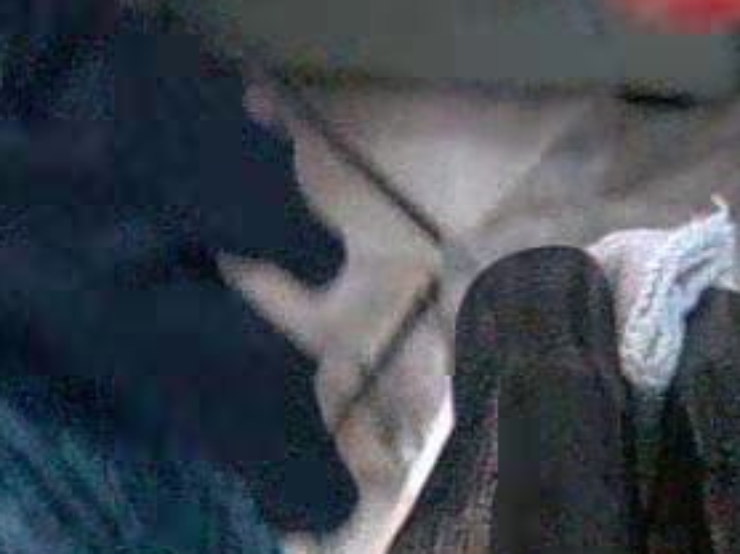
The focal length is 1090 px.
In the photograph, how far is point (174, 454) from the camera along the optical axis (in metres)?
0.61

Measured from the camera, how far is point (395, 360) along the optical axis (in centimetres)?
131.5

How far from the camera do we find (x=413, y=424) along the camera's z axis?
1.23 meters

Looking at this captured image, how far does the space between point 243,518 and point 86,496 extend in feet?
0.36

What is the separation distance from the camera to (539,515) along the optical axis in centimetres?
6.3

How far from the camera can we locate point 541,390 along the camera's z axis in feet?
0.24

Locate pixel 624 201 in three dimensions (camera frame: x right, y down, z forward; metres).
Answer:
(0.310, -0.093, 1.285)

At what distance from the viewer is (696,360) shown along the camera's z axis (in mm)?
76

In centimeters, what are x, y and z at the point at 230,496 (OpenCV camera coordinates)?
(-7.6, 12.4, 63.6)

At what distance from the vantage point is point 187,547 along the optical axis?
59.4cm

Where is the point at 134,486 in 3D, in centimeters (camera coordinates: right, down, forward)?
(-11.8, 10.7, 58.4)

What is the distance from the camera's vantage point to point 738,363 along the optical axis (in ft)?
0.24

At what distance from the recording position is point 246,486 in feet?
2.11
